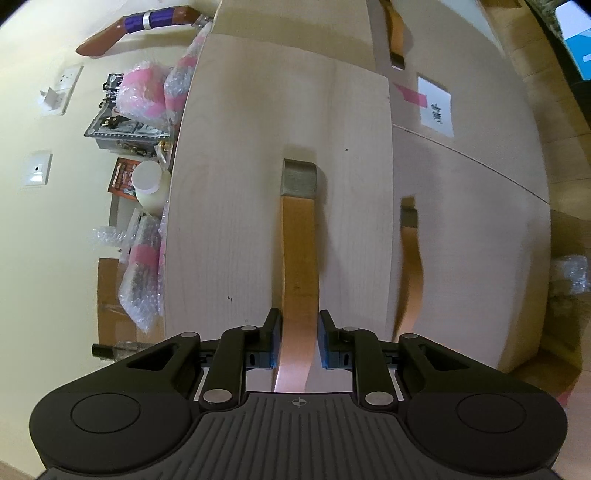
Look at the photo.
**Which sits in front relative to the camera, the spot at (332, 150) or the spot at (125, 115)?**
the spot at (332, 150)

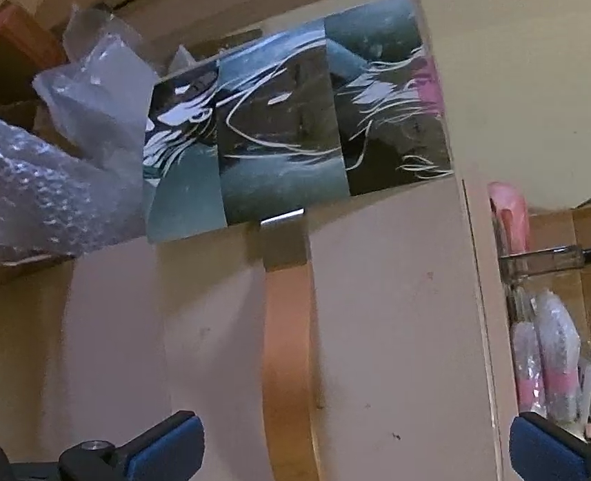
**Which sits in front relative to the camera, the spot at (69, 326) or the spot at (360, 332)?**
the spot at (360, 332)

